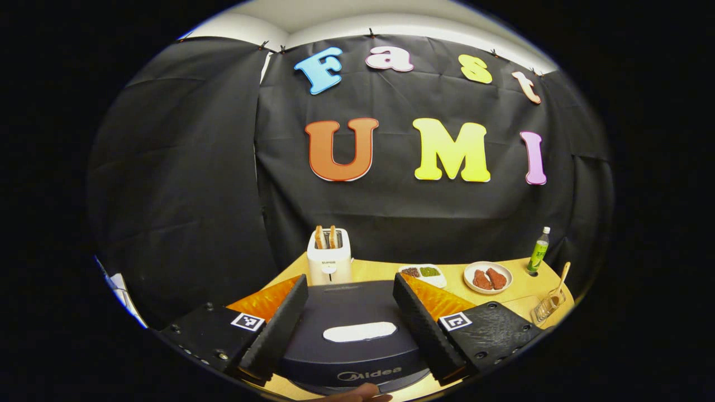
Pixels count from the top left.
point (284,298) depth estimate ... 3.5 in
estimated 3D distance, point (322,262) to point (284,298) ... 15.3 in
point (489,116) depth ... 22.9 in
